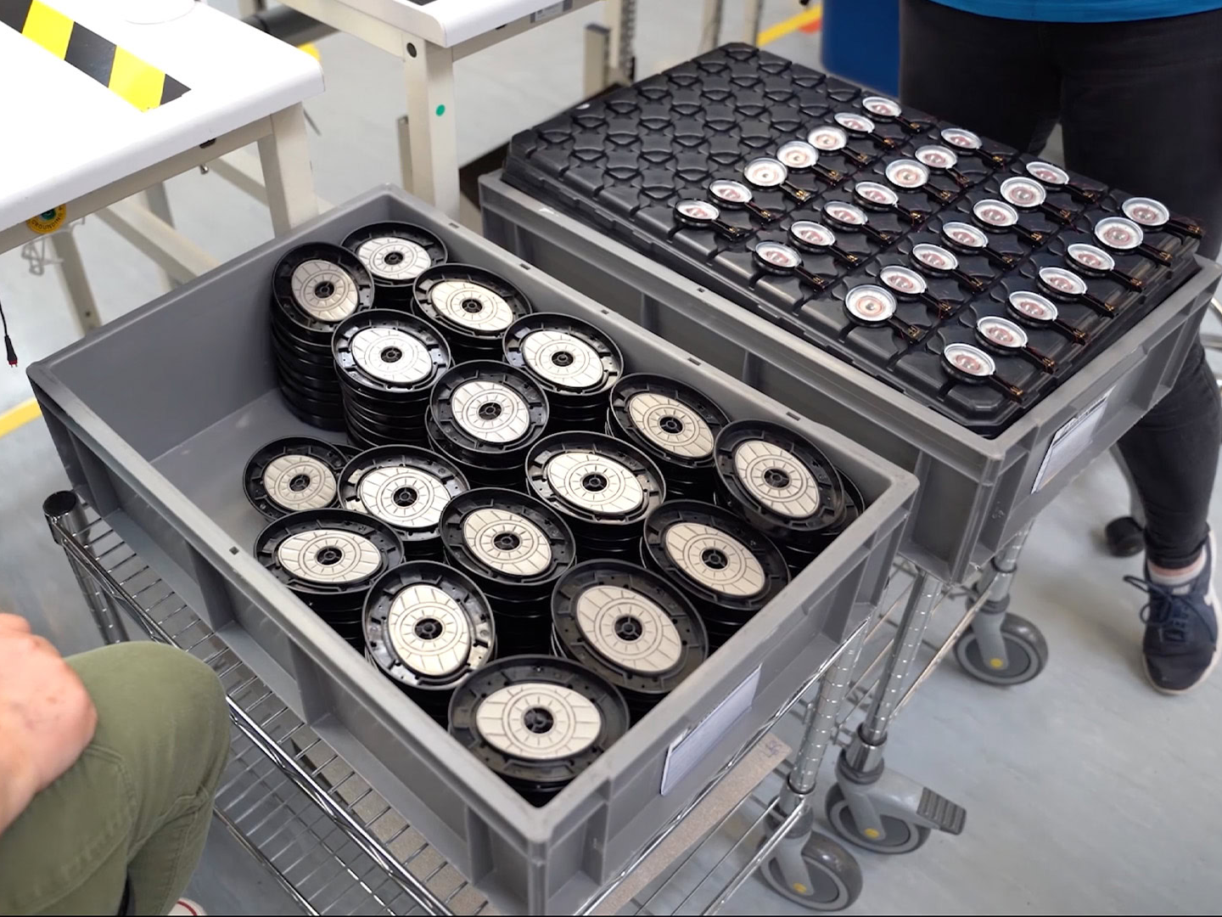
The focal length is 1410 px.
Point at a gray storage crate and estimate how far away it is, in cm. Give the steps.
Pixel: (871, 408)
Edges: (487, 232), (1100, 454)
Apparent size = √((1100 - 487)² + (454 - 232)²) = 652 px
True size ≈ 53.3 cm
Distance from the camera = focal length · true size / apparent size = 1410 · 53.3 / 652 = 115.3 cm
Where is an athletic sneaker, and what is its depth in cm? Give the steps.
Pixel: (1181, 627)
Edges: (1173, 692), (1209, 537)
Apparent size = √((1209 - 1173)² + (692 - 537)²) = 159 px
True size ≈ 17.7 cm
Distance from the camera = focal length · true size / apparent size = 1410 · 17.7 / 159 = 157.0 cm
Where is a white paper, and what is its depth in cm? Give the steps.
Pixel: (707, 733)
Edges: (664, 793), (761, 666)
Apparent size = √((761 - 664)² + (793 - 666)²) = 160 px
True size ≈ 10.9 cm
Distance from the camera = focal length · true size / apparent size = 1410 · 10.9 / 160 = 96.1 cm
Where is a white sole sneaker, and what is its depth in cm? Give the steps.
Pixel: (1219, 628)
Edges: (1181, 694), (1215, 536)
Apparent size = √((1215 - 1181)² + (694 - 536)²) = 162 px
True size ≈ 18.6 cm
Distance from the camera = focal length · true size / apparent size = 1410 · 18.6 / 162 = 161.9 cm
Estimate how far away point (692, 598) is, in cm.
101.5
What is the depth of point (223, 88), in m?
1.160
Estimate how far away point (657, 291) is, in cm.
123.0
